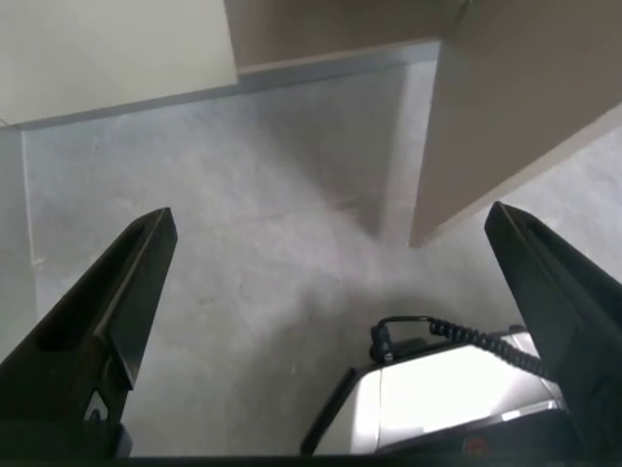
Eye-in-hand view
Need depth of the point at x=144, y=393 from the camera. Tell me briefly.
From the lens, the point at x=144, y=393 is about 70.9 cm away.

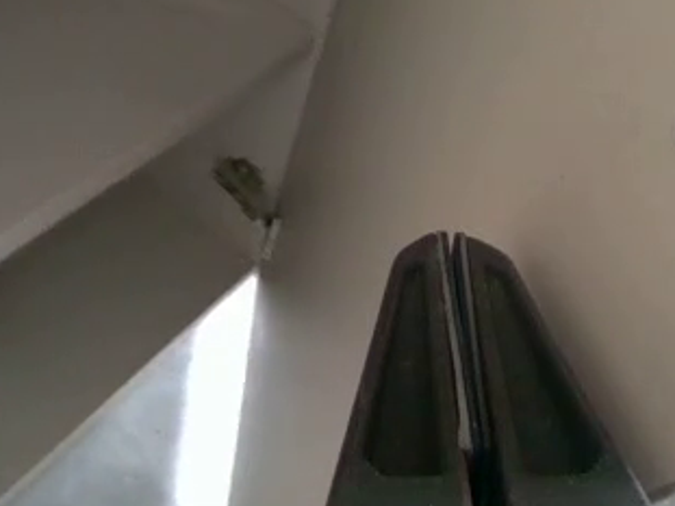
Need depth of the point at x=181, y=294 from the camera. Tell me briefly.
From the lens, the point at x=181, y=294 is about 66.7 cm away.

